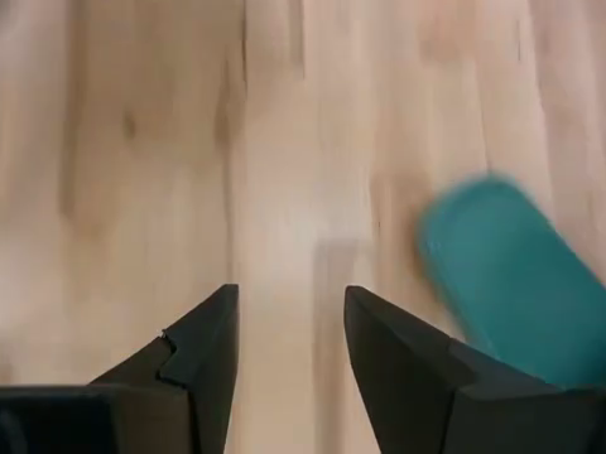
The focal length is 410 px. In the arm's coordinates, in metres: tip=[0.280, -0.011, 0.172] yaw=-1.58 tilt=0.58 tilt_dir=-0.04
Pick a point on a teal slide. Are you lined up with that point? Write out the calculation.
Teal slide: at (539, 314)
Going straight down, the gripper lands at: (266, 318)
Offset right in the image ~ 0.173 m
Offset up in the image ~ 0.002 m
Image right, in the arm's axes = (cos(yaw), sin(yaw)) = (cos(-1.58), sin(-1.58)) = (-0.009, -1.000)
Image up, in the arm's axes = (-sin(yaw), cos(yaw)) = (1.000, -0.009)
Move = offset right * image right + offset up * image up = 0.173 * (-0.009, -1.000) + 0.002 * (1.000, -0.009) = (0.000, -0.173) m
Goal = tip + move = (0.280, -0.011) + (0.000, -0.173) = (0.280, -0.184) m
Distance to move = sqrt(0.000**2 + (-0.173)**2) = 0.173 m
Lined up (within 0.02 m)? 0.173 >= 0.02, so no
